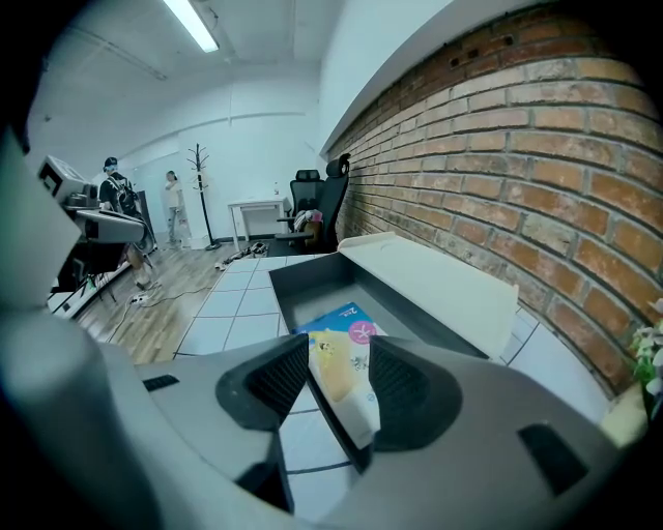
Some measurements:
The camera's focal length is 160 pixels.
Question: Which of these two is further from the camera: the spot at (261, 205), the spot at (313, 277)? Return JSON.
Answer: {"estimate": "spot at (261, 205)"}

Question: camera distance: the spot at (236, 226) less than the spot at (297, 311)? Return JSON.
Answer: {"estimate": false}

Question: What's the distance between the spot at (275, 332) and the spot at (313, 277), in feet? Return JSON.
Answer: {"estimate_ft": 0.3}

